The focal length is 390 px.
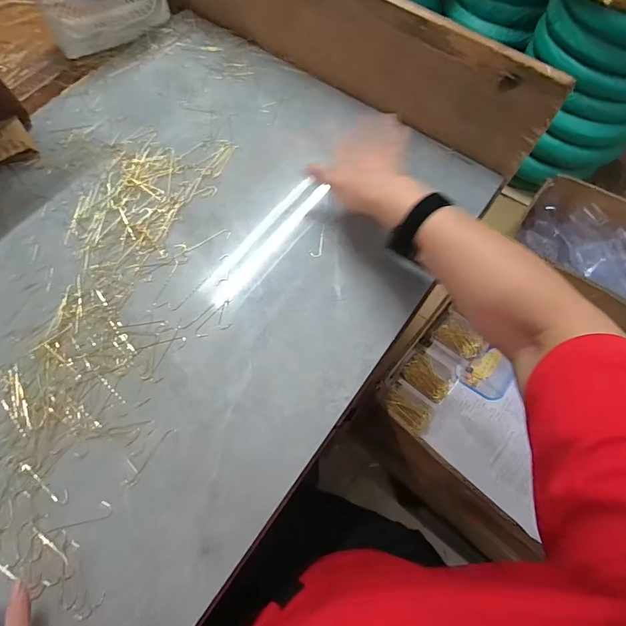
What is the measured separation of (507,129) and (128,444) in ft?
1.93

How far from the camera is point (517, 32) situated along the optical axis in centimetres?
147.0

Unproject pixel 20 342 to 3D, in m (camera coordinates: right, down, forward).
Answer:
(-0.325, 0.033, 0.437)

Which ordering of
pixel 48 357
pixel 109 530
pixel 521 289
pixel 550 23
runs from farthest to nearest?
1. pixel 550 23
2. pixel 48 357
3. pixel 109 530
4. pixel 521 289

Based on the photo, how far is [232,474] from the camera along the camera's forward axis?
397 millimetres

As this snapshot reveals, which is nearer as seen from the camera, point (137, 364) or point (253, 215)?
point (137, 364)

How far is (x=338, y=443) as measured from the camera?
1.18 meters

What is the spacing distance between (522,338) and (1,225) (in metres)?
0.60

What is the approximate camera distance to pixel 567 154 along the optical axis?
1.39 meters

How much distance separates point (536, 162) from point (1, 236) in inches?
60.64

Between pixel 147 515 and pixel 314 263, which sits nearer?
pixel 147 515

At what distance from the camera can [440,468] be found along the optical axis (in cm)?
49.2

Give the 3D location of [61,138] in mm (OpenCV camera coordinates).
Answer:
(-353, -245, 553)

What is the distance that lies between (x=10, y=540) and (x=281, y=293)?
352 millimetres

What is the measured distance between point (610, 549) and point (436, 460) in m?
0.30

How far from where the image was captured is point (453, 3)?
154.9cm

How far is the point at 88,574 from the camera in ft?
1.17

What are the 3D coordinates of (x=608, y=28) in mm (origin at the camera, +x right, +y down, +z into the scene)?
(874, -841, 1162)

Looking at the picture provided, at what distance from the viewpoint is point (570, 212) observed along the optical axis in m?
0.97

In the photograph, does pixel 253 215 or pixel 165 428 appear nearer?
pixel 165 428

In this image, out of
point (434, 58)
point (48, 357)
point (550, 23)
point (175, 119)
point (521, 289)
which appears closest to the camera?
point (521, 289)

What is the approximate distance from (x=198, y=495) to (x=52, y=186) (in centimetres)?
43.9

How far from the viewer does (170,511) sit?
0.38 m
